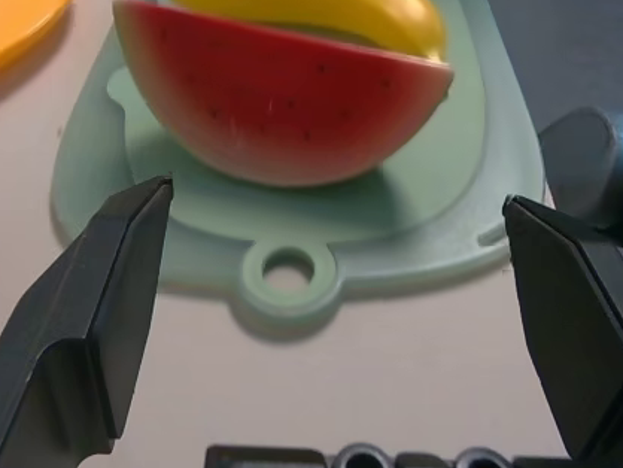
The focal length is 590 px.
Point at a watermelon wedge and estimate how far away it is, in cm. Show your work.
Location: (279, 108)
Opposite edges: (135, 77), (412, 135)
Size in pixels = √((412 - 135)² + (135 - 77)²) = 283 px
Actual size ≈ 10.8 cm
Distance from the camera = focal length × actual size / size in pixels = 590 × 10.8 / 283 = 22.5 cm
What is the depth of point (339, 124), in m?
0.21
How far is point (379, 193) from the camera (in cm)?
23.5
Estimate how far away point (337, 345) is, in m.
0.20
